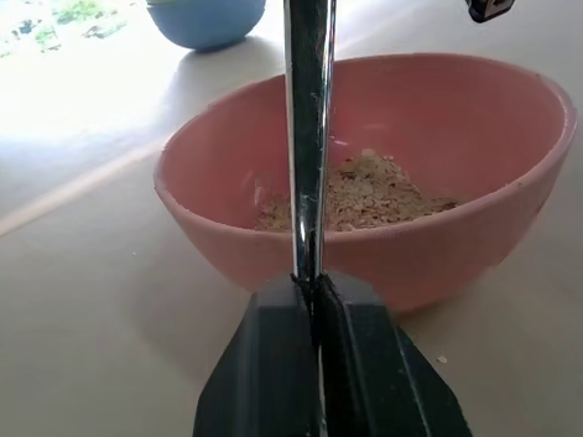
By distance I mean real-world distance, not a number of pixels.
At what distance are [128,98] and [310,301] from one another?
372 mm

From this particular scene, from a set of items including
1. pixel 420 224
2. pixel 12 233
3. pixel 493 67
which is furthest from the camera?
pixel 12 233

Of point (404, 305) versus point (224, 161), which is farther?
point (224, 161)

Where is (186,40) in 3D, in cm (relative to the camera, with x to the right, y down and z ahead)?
(-10.2, -17.3, 47.9)

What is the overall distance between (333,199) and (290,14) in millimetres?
114

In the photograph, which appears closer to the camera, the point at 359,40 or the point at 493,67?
the point at 493,67

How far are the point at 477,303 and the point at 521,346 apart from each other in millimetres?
20

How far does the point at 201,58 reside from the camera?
0.466 meters

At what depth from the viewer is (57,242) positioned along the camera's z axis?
9.51 inches

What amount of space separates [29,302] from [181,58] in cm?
33.8

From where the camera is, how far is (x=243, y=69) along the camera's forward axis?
0.410 metres

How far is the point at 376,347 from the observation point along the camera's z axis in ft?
0.222

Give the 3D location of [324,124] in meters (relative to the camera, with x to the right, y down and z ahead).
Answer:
(0.006, -0.018, 0.097)

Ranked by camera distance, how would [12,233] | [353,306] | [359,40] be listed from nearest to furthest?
[353,306]
[12,233]
[359,40]

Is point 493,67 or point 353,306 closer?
point 353,306

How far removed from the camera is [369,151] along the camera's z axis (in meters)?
0.228

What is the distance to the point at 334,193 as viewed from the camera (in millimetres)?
209

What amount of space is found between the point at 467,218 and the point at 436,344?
0.048 metres

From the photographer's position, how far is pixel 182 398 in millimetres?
148

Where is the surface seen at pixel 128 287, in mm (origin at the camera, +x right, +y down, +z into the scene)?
(-68, 29, 199)

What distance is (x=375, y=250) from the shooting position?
4.71 inches

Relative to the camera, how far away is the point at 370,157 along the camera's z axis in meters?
0.225

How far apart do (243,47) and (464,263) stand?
389 mm
